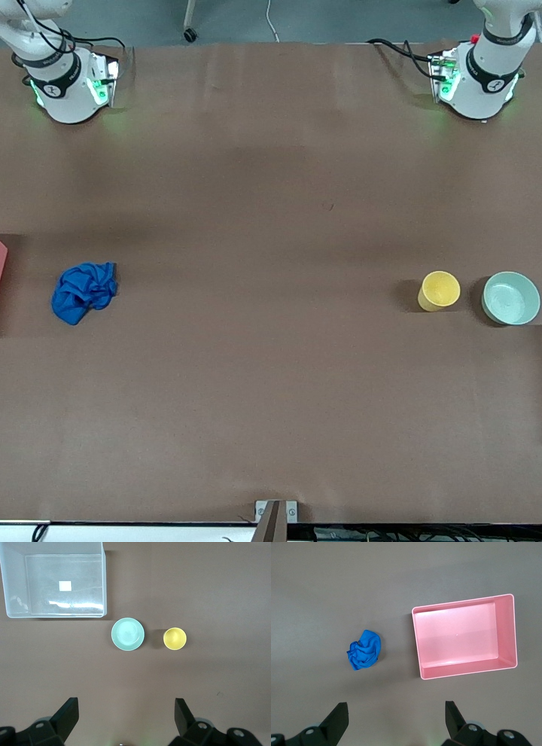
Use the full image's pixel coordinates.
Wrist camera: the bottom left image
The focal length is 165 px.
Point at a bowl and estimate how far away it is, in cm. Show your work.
Position in the image: (128, 633)
Opposite edges: (111, 634), (144, 634)
Apparent size = 144 − 111 = 33 px
Physical size ≈ 12.4 cm
Depth = focal length × physical size ÷ apparent size = 165 × 12.4 ÷ 33 = 62.0 cm
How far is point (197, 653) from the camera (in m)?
0.644
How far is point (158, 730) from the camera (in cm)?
69.3
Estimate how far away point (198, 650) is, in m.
0.642
